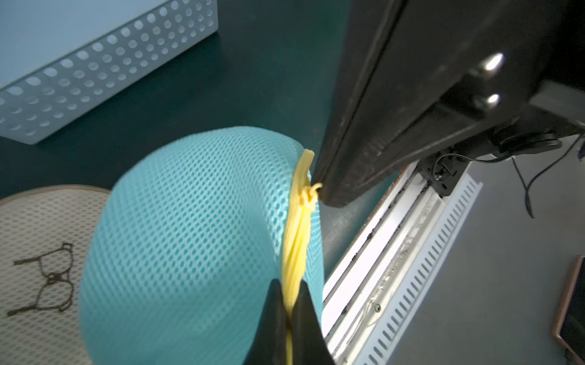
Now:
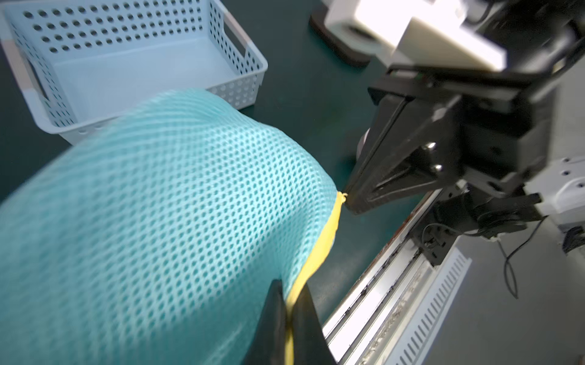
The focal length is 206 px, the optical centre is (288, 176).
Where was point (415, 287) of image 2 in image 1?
[423, 222]
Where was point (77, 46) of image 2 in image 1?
out of view
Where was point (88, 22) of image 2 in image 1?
out of view
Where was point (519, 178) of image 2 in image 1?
moved
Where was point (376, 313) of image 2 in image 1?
[382, 254]
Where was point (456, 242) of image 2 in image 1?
[467, 169]
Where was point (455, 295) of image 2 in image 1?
[464, 222]
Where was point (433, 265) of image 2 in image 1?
[442, 196]
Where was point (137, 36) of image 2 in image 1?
out of view
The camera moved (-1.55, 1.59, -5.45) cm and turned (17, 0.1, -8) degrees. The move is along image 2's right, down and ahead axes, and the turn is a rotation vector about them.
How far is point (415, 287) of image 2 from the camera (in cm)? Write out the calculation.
Same point in image 1: (423, 222)
Lens distortion: small, but non-square pixels can throw off triangulation
Depth by eye ≈ 34.8 cm
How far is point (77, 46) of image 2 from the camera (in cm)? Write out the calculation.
Same point in image 1: out of view, so can't triangulate
Depth by eye ≈ 32.8 cm
